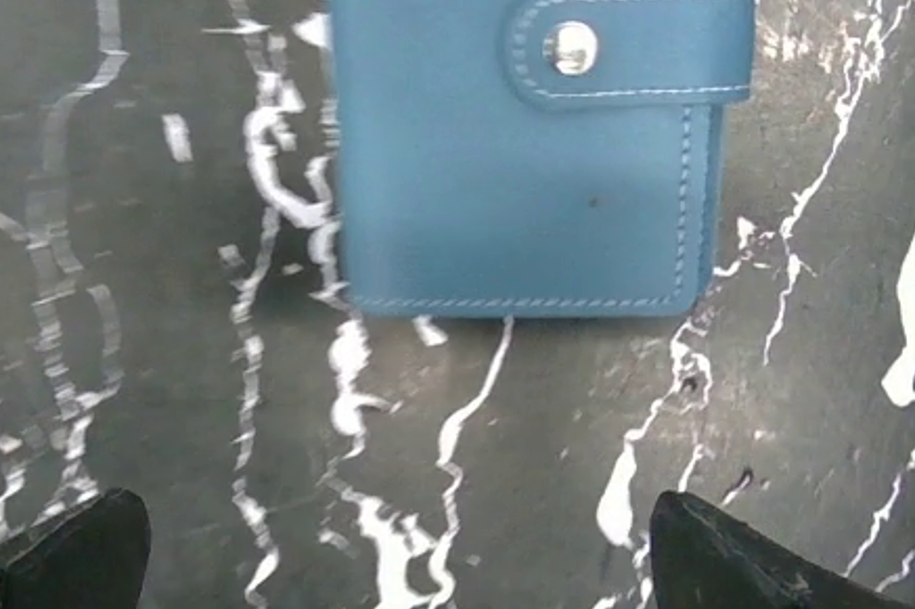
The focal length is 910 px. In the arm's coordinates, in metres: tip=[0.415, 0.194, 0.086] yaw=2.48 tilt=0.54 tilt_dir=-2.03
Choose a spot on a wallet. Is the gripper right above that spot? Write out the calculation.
Wallet: at (545, 15)
Where the gripper would land: (437, 375)
Gap right in the picture: about 0.023 m
Gap up in the picture: about 0.078 m
Picture right, in the arm's axes = (cos(yaw), sin(yaw)) = (cos(2.48), sin(2.48)) = (-0.789, 0.614)
Picture up, in the arm's axes = (-sin(yaw), cos(yaw)) = (-0.614, -0.789)
Move = gap right * picture right + gap up * picture up = 0.023 * (-0.789, 0.614) + 0.078 * (-0.614, -0.789) = (-0.066, -0.047) m
Target = tip + move = (0.415, 0.194) + (-0.066, -0.047) = (0.349, 0.147) m
Distance to move = sqrt((-0.066)^2 + (-0.047)^2) = 0.081 m
Lined up (within 0.02 m)? 0.081 >= 0.02, so no
